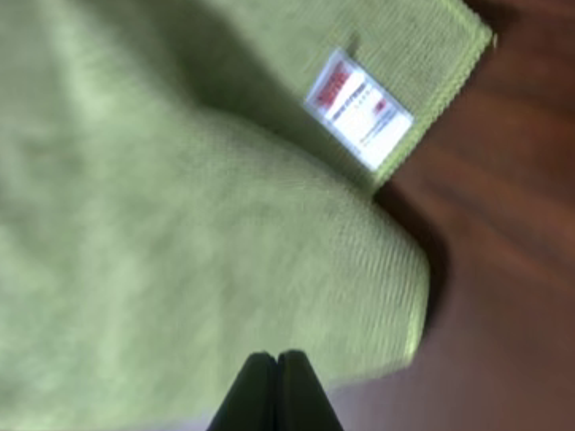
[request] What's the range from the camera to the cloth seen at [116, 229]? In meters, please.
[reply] 0.220 meters
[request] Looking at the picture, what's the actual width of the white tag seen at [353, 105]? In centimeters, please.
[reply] 2.2 centimeters
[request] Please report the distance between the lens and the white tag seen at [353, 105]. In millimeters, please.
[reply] 180 millimeters
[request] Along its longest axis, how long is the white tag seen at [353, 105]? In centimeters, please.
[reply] 3.6 centimeters
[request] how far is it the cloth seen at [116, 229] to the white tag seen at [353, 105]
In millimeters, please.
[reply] 112 millimeters
